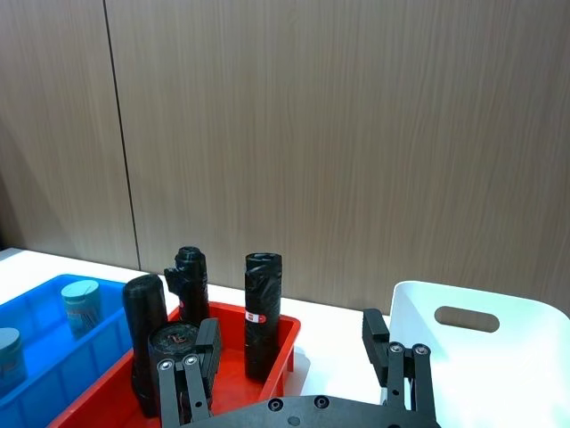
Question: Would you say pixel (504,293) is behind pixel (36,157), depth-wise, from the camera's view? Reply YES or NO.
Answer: NO

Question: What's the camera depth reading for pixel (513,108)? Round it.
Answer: ~46 centimetres

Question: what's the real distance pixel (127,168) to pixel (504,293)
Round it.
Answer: ~70 centimetres

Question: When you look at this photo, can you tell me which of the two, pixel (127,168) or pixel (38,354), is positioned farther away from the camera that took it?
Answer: Pixel (127,168)

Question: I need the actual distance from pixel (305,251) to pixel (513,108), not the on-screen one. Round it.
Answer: ~37 centimetres

